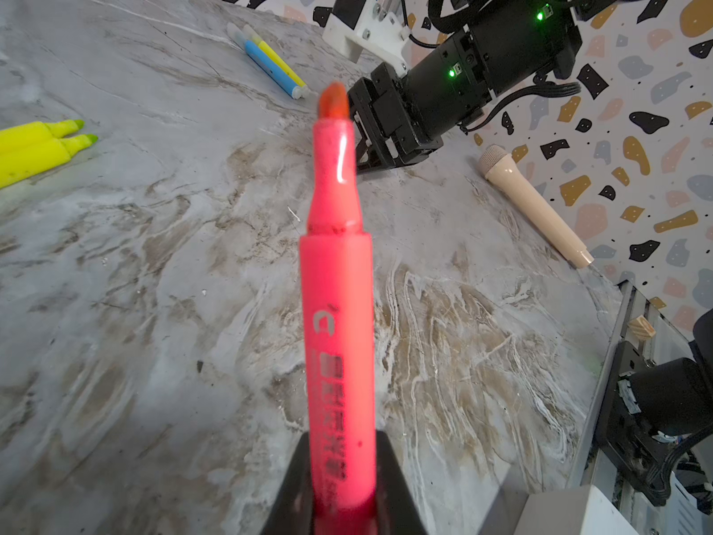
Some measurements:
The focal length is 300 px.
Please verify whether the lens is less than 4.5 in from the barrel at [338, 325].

Yes

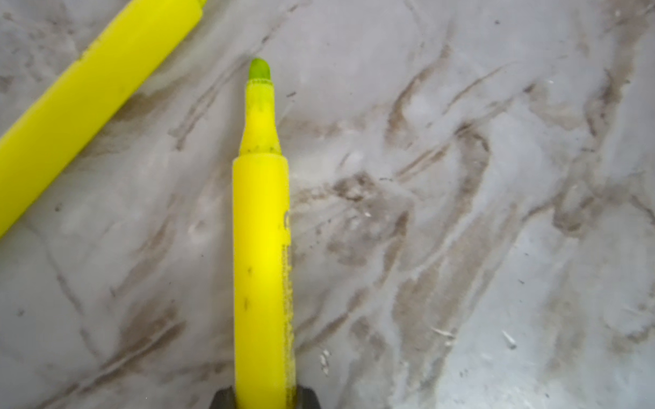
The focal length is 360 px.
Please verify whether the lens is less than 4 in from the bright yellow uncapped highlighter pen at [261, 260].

Yes

